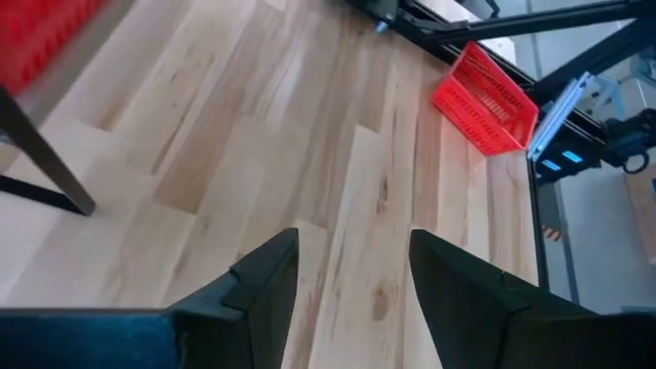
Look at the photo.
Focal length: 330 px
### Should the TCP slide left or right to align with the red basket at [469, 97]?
Right

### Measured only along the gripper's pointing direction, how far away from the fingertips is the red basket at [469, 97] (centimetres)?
37.6 centimetres

